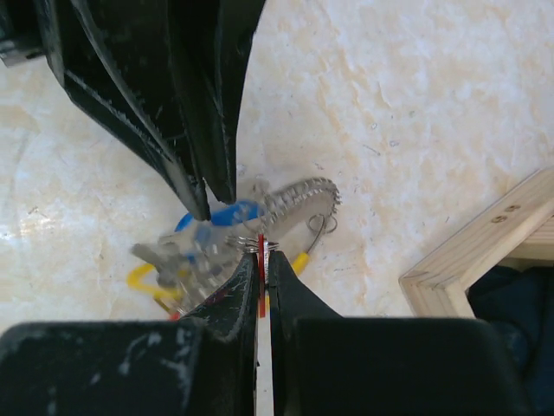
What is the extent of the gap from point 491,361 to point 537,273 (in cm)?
34.1

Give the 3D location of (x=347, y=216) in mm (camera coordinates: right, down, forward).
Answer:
(59, 4, 282)

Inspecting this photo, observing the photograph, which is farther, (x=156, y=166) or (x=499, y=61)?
(x=499, y=61)

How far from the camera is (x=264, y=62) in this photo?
26.5 centimetres

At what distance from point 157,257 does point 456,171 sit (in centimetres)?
28.6

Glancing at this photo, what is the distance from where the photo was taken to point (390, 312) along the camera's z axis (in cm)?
29.1

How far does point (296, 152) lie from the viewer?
0.269 m

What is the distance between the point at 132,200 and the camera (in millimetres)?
223

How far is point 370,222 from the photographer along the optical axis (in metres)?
0.290

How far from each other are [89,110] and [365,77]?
236mm

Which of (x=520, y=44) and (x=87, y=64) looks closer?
(x=87, y=64)

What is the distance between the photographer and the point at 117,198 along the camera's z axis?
0.220 meters

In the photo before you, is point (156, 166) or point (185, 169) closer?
point (185, 169)

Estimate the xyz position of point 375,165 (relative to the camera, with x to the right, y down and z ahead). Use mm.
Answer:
(86, -40, 296)

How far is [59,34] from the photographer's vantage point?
0.095m

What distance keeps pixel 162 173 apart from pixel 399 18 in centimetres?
28.9

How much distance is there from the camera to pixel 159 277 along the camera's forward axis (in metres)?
0.216

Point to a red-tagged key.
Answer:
(261, 276)
